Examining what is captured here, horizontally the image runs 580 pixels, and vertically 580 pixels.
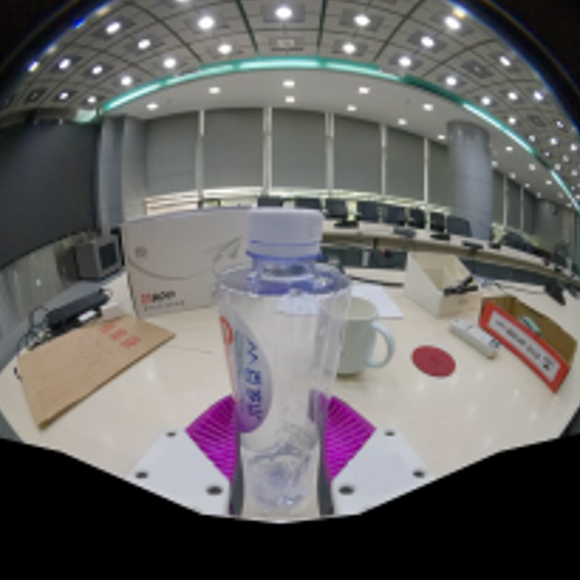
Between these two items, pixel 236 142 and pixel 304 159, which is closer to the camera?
pixel 236 142

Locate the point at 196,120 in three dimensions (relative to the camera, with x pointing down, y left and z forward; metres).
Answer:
(-3.668, 1.949, 4.060)

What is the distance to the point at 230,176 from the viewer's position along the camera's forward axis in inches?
186.37

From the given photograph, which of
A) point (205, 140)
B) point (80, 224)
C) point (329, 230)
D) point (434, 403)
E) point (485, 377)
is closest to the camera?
point (434, 403)

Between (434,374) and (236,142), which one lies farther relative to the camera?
(236,142)

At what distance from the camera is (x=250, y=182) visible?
4857mm

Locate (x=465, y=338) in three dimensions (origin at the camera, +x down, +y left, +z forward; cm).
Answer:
(9.9, -37.9, 42.4)

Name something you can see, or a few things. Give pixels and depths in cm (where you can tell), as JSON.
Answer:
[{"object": "white table", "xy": [134, 394], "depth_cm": 28.0}, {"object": "red-and-white label", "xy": [524, 343]}, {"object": "white mug", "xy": [363, 340], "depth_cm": 31.9}, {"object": "cardboard box", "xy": [80, 355], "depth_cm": 33.0}]

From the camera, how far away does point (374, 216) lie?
5.06 m

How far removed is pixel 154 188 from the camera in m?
4.44

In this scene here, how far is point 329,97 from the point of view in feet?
11.69

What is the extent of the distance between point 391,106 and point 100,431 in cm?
549.5

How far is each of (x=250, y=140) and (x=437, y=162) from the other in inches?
196.42

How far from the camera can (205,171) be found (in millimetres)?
4576

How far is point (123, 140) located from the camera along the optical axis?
10.193 ft

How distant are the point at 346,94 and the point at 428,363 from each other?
15.781 feet

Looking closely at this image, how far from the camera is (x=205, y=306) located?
0.56 m

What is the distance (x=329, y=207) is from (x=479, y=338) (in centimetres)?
504.1
